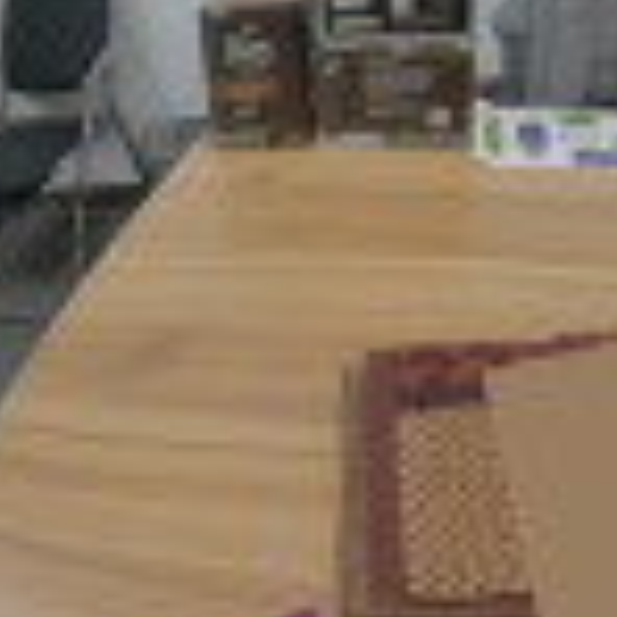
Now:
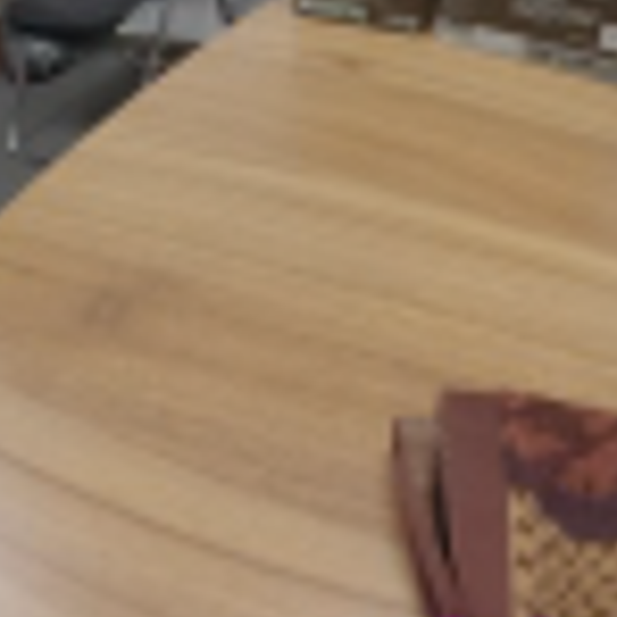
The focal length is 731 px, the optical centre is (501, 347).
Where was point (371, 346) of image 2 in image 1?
[317, 336]
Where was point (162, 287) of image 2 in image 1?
[185, 333]
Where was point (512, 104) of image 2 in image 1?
[379, 180]
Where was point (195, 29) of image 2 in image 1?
[111, 173]
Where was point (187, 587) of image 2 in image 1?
[242, 470]
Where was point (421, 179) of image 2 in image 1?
[328, 241]
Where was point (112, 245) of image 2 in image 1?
[145, 318]
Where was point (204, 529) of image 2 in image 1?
[245, 442]
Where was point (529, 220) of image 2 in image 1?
[400, 250]
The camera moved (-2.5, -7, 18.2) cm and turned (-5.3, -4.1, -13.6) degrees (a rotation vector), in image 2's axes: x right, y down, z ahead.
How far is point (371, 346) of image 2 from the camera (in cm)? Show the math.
Match in image 1: (317, 336)
Lens distortion: small
Corrected for the turn = (317, 336) rotated by (5.3, 4.1, 13.6) degrees = (386, 233)
Shift in y = 233 - 346 = -113 px
Pixels from centre = 233 - 347 = -114 px
Depth = (focal length * move down - pixels from centre * move ahead) / shift = (731 * (-7) - (-114) * 18.2) / (-113) = (-5117 - (-2074.8)) / (-113) = -3042.2 / (-113) = 26.9 cm
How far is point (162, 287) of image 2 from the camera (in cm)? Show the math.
Match in image 1: (185, 333)
Lens distortion: too large to triangulate
Estimated depth ~ 26.8 cm
